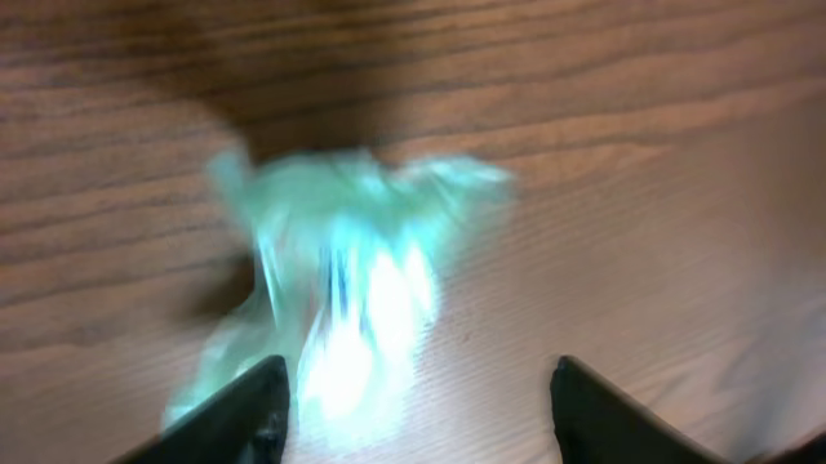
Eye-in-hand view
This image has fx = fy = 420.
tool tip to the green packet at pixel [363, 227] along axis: 87 millimeters.
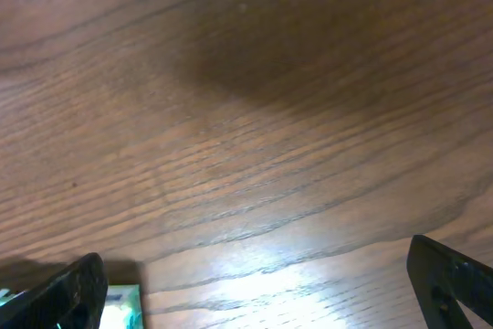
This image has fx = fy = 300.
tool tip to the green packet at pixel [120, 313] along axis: 52 millimeters.
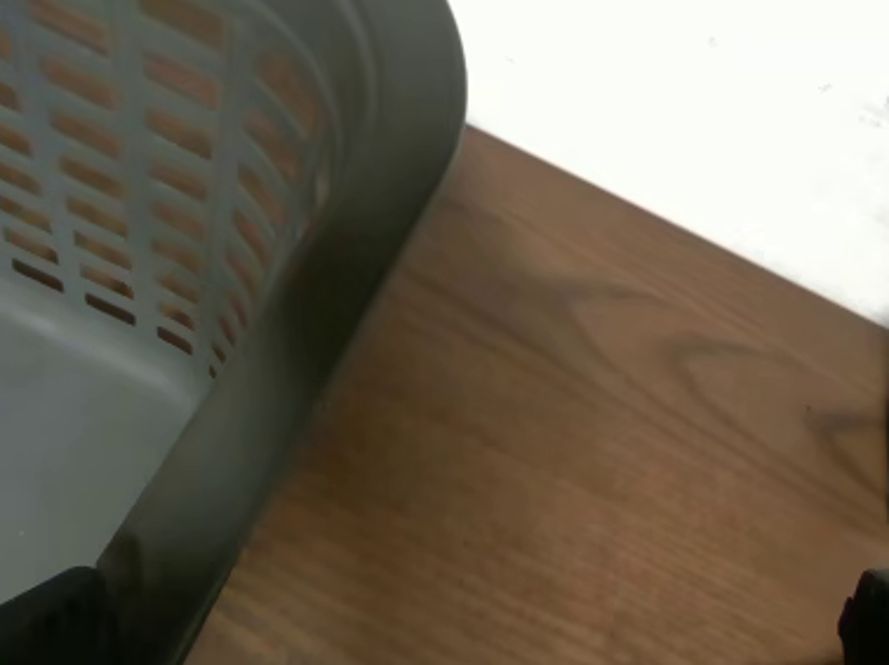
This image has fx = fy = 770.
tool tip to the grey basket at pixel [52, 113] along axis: 187 millimeters.
